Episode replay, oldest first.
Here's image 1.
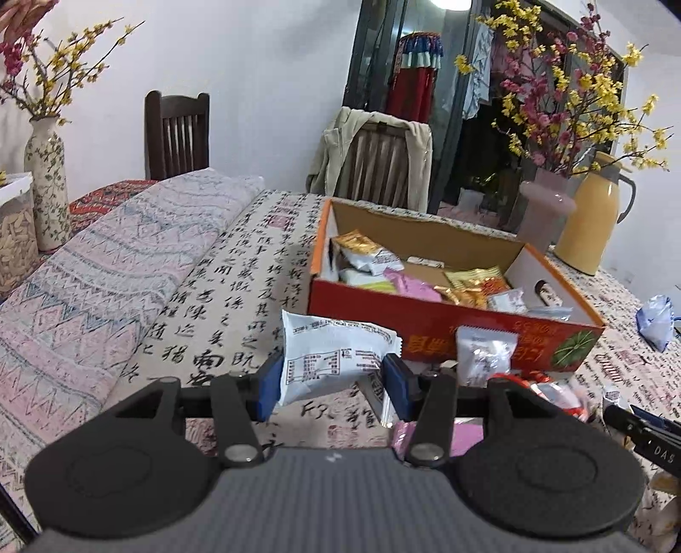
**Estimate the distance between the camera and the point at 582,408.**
About 6.5 in

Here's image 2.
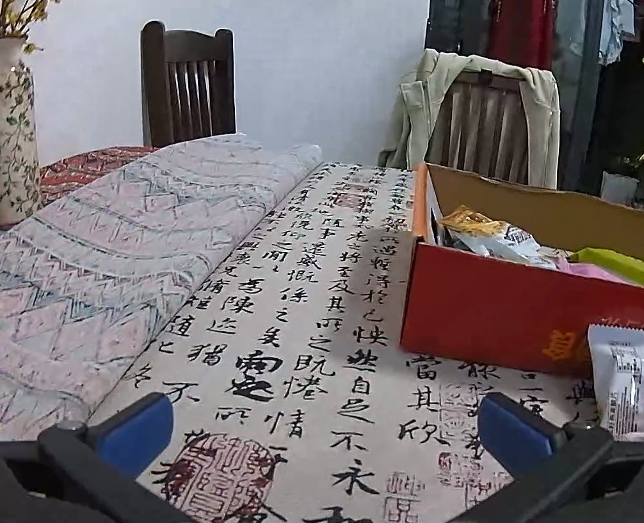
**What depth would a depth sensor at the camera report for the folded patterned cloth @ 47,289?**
About 11.7 in

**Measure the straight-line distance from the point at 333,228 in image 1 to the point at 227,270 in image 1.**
About 5.8 in

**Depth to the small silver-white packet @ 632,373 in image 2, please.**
About 8.4 in

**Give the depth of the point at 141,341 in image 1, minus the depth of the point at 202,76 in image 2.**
-33.0 in

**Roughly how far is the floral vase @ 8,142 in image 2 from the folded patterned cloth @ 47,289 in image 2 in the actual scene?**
About 7.9 in

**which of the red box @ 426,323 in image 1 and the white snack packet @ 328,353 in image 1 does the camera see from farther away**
The red box

